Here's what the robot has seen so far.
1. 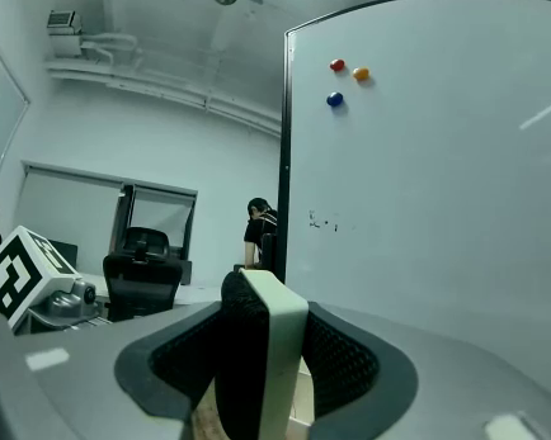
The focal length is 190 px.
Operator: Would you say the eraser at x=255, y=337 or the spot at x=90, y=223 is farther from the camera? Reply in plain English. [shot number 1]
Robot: In terms of distance to the camera, between the eraser at x=255, y=337 and the spot at x=90, y=223 the larger belongs to the spot at x=90, y=223.
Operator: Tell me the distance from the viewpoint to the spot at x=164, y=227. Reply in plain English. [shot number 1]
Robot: The camera sees the spot at x=164, y=227 at a depth of 207.1 cm.
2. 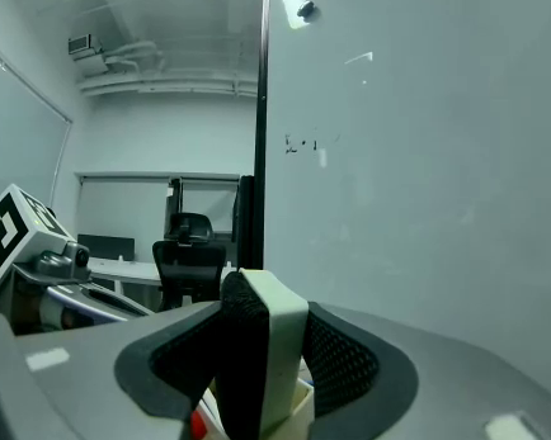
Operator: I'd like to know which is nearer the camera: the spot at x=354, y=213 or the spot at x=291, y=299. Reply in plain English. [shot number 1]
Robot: The spot at x=354, y=213 and the spot at x=291, y=299 differ in depth, and the closer of them is the spot at x=291, y=299.
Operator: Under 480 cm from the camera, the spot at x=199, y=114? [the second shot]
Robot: yes
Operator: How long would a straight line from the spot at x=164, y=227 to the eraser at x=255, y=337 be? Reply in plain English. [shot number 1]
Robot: The distance of the spot at x=164, y=227 from the eraser at x=255, y=337 is about 237.8 cm.
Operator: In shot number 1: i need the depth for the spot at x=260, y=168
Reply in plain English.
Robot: The spot at x=260, y=168 is at a depth of 249.6 cm.
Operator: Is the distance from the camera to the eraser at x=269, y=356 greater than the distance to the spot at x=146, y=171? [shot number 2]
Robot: no
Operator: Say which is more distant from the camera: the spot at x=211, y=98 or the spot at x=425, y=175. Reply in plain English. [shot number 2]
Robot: Looking at the spot at x=211, y=98 and the spot at x=425, y=175, the one further back is the spot at x=211, y=98.
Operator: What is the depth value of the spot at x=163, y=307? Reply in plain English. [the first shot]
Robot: The distance between the camera and the spot at x=163, y=307 comes out to 115.6 cm.
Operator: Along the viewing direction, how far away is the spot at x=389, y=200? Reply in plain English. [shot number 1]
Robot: The spot at x=389, y=200 sits 23.0 cm from the camera.
